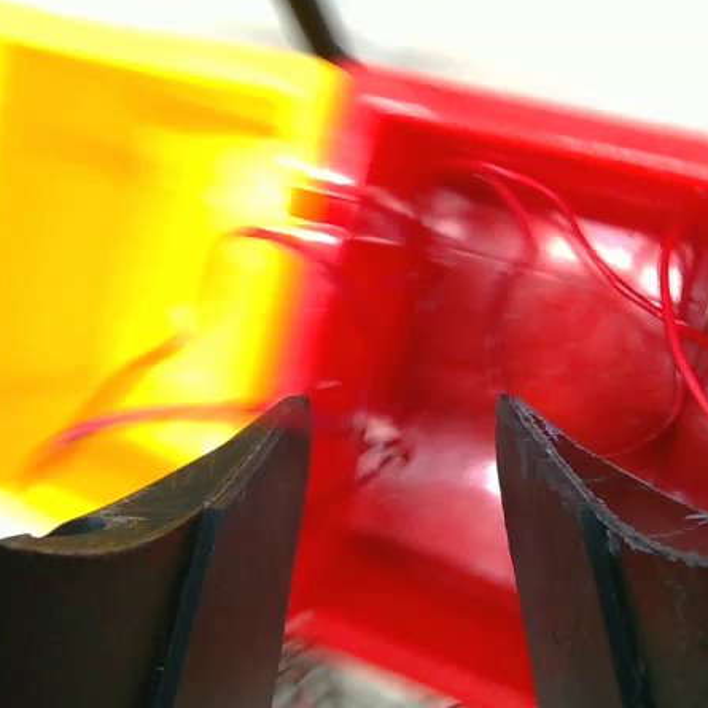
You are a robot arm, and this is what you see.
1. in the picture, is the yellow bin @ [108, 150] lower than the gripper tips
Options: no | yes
no
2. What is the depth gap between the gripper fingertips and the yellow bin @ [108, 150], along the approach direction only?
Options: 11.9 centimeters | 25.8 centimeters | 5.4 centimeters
11.9 centimeters
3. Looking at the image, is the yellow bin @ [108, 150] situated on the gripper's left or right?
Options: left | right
left
